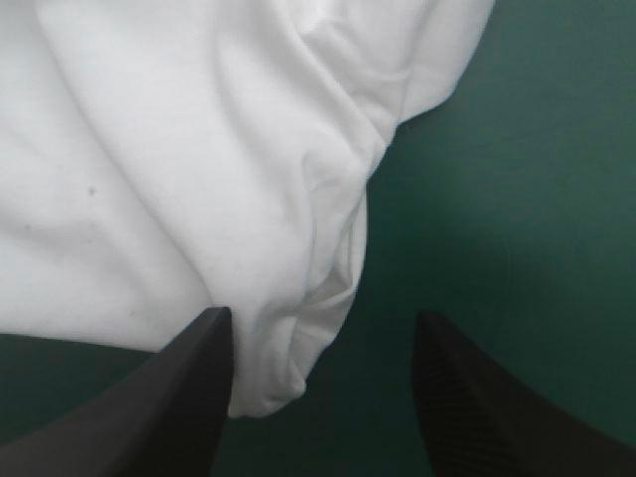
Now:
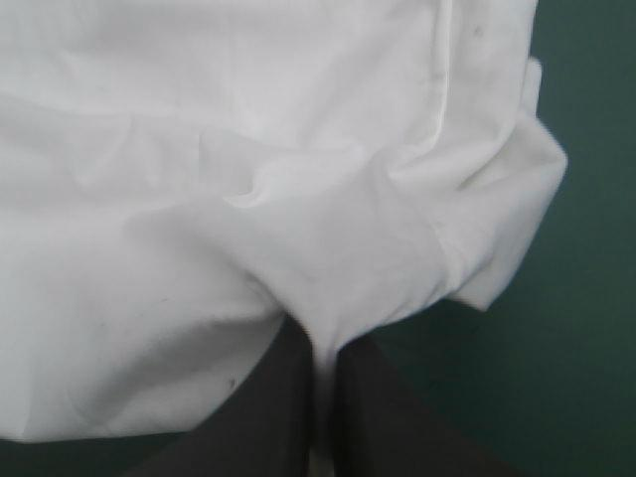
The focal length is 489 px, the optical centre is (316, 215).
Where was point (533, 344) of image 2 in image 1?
[489, 128]
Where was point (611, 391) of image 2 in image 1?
[607, 186]
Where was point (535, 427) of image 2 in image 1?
[493, 254]
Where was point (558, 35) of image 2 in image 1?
out of view
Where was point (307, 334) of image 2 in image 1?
on the gripper
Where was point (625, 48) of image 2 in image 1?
out of view
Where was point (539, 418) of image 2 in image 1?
[499, 240]
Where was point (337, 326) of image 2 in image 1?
moved
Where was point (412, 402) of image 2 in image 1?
on the gripper
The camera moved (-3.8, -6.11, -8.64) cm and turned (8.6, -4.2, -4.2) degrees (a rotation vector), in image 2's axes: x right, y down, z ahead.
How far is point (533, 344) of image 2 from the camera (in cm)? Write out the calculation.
In image 1: (489, 128)
Lens distortion: small
Corrected for the turn = (489, 128) rotated by (-8.6, 4.2, 4.2) degrees = (531, 215)
Parallax in y = 215 - 344 = -129 px
Pixels from centre = 215 - 215 = 0 px
Depth = (focal length * move down - pixels from centre * move ahead) / parallax = (489 * (-6.11) - 0 * (-8.64)) / (-129) = (-2987.79 - 0) / (-129) = -2987.79 / (-129) = 23.2 cm
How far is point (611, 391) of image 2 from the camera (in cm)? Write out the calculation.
In image 1: (607, 186)
Lens distortion: small
Corrected for the turn = (607, 186) rotated by (-8.6, 4.2, 4.2) degrees = (658, 284)
Parallax in y = 284 - 391 = -107 px
Pixels from centre = 284 - 215 = 69 px
Depth = (focal length * move down - pixels from centre * move ahead) / parallax = (489 * (-6.11) - 69 * (-8.64)) / (-107) = (-2987.79 - (-596.16)) / (-107) = -2391.63 / (-107) = 22.4 cm
